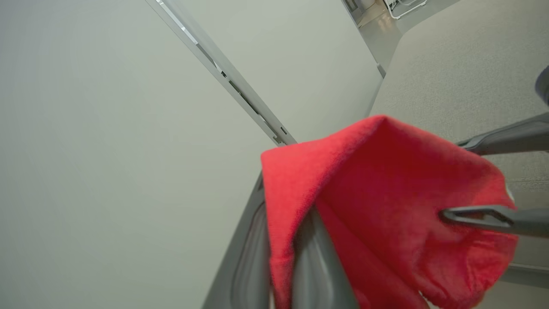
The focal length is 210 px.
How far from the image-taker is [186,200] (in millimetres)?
546

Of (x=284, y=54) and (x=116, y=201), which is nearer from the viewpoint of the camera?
(x=116, y=201)

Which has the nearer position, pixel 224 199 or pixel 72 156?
pixel 72 156

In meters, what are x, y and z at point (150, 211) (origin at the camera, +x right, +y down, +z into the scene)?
(-0.298, 0.154, 0.493)

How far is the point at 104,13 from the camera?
1.595 feet

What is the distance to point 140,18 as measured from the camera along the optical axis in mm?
537

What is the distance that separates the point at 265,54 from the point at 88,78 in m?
0.555

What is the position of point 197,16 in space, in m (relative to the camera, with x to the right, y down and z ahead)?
(-0.246, -0.418, 0.648)

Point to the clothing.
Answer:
(386, 193)

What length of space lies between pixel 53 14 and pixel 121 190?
42.0 cm

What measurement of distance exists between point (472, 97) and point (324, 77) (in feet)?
2.022

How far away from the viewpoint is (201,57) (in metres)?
0.639

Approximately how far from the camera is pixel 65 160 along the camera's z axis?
40.9 cm

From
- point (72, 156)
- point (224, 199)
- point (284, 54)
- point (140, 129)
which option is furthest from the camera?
point (284, 54)

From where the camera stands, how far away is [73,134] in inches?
16.66

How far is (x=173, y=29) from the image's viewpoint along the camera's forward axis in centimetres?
59.3

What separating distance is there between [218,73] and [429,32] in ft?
2.873

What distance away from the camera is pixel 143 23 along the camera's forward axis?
0.542m
